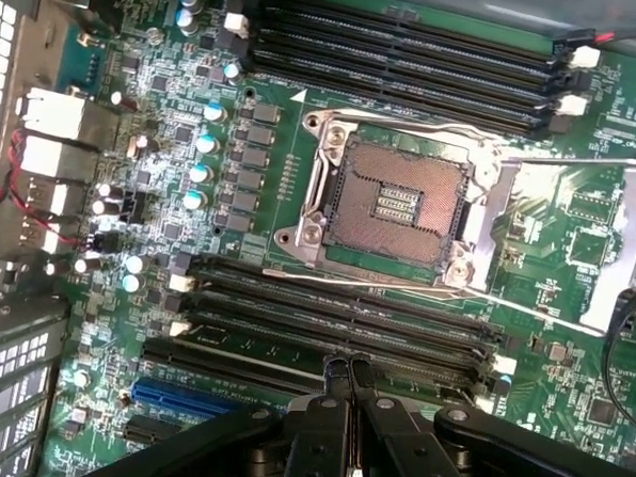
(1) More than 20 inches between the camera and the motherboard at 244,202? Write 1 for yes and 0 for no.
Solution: 0
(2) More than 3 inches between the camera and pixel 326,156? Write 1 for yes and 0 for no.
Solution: 1
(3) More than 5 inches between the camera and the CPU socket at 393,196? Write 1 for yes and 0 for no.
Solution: 1
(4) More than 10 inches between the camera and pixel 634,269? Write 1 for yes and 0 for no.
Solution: 0
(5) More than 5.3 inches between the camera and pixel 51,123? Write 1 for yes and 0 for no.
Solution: 1
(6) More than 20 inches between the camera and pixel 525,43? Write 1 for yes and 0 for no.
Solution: 0
